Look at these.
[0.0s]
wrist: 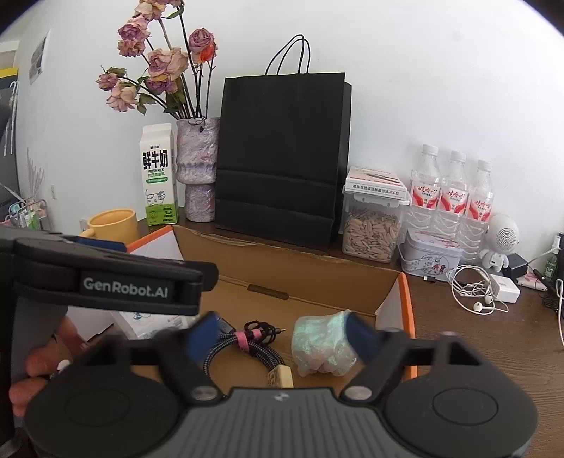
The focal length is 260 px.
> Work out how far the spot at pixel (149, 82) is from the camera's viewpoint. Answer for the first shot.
about 38.4 cm
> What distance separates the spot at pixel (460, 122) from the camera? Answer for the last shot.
about 38.9 cm
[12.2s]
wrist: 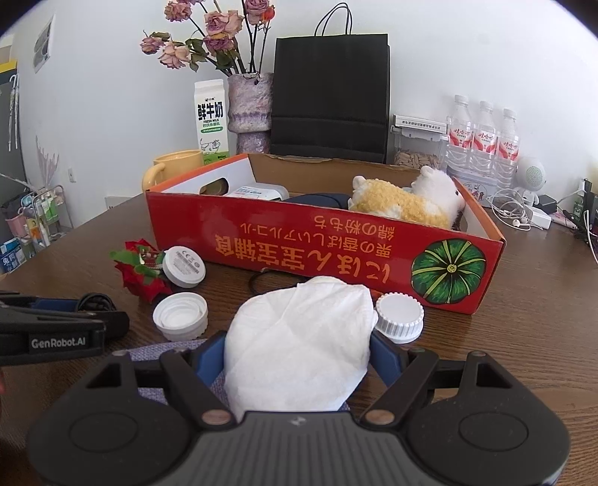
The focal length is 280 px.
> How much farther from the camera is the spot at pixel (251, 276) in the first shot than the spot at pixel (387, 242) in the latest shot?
16.2 cm
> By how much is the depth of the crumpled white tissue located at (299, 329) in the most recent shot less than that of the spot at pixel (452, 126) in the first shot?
27.6 cm
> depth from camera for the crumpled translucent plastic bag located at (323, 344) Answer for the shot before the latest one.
about 20.7 cm
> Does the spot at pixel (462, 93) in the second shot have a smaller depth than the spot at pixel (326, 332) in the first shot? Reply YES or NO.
NO
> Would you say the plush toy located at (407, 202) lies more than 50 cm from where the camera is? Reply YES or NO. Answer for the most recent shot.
NO
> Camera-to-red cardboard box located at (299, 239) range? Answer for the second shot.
about 21.7 cm
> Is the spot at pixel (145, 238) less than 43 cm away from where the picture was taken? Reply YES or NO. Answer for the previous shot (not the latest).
YES
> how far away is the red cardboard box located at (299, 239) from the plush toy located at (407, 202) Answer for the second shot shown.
about 10.5 cm
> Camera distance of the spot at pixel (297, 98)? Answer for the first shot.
about 40.5 cm
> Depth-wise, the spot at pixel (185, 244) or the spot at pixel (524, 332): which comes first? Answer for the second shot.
the spot at pixel (524, 332)
